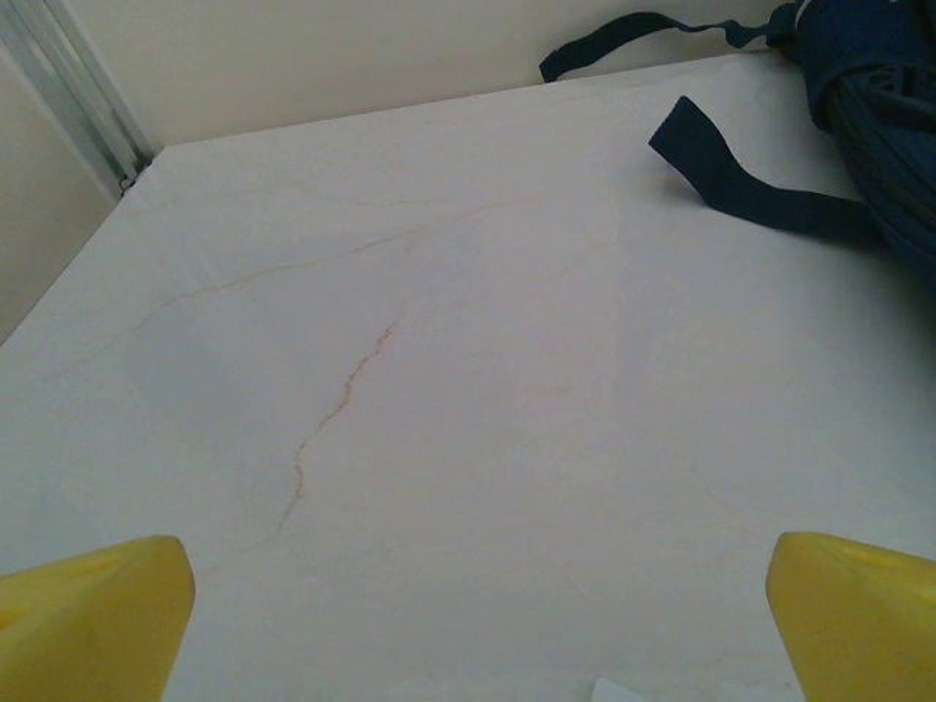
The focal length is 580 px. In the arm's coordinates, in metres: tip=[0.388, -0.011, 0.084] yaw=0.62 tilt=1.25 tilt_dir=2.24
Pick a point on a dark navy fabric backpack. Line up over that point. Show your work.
Dark navy fabric backpack: at (866, 51)
Where the gripper would land: (521, 692)
Gap right in the picture ≈ 0.162 m
Gap up in the picture ≈ 0.210 m
Picture right, in the arm's axes = (cos(yaw), sin(yaw)) = (cos(0.62), sin(0.62)) = (0.814, 0.581)
Picture up, in the arm's axes = (-sin(yaw), cos(yaw)) = (-0.581, 0.814)
Move = gap right · picture right + gap up · picture up = 0.162 · (0.814, 0.581) + 0.210 · (-0.581, 0.814) = (0.010, 0.265) m
New position = tip + move = (0.388, -0.011) + (0.010, 0.265) = (0.398, 0.254) m
Distance to move = √(0.010² + 0.265²) = 0.265 m
Lined up already (within 0.02 m)? 0.265 ≥ 0.02, so no
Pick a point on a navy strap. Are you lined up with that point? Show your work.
Navy strap: at (688, 139)
Where the gripper would land: (521, 692)
Gap right in the picture ≈ 0.092 m
Gap up in the picture ≈ 0.205 m
Picture right, in the arm's axes = (cos(yaw), sin(yaw)) = (cos(0.62), sin(0.62)) = (0.814, 0.581)
Picture up, in the arm's axes = (-sin(yaw), cos(yaw)) = (-0.581, 0.814)
Move = gap right · picture right + gap up · picture up = 0.092 · (0.814, 0.581) + 0.205 · (-0.581, 0.814) = (-0.044, 0.220) m
New position = tip + move = (0.388, -0.011) + (-0.044, 0.220) = (0.344, 0.209) m
Distance to move = √((-0.044)² + 0.220²) = 0.224 m
Lined up (within 0.02 m)? 0.224 ≥ 0.02, so no
